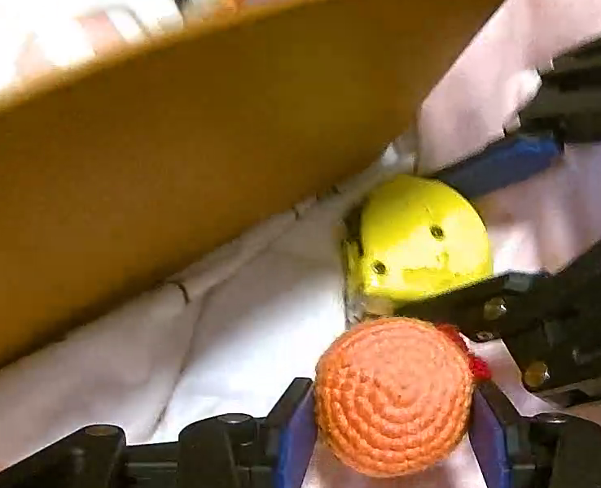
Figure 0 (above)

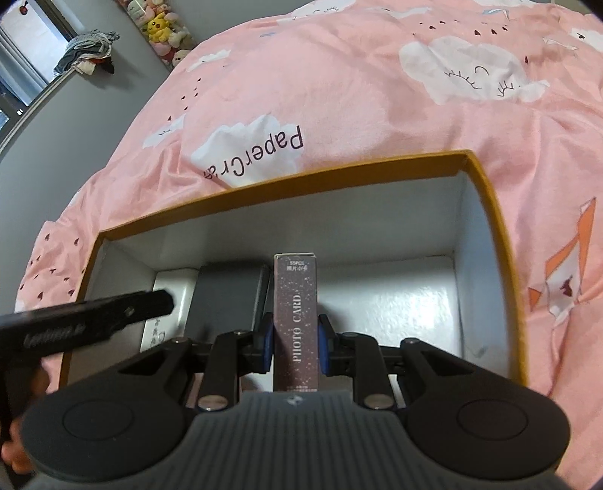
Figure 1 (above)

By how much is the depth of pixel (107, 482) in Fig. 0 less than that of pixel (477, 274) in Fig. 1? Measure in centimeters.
5.4 centimetres
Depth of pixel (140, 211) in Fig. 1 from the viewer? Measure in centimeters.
38.8 centimetres
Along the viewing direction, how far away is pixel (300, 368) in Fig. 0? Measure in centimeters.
20.4 centimetres
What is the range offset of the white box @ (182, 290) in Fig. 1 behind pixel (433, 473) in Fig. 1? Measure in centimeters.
22.5 centimetres
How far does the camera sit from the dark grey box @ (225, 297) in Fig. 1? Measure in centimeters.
23.2 centimetres
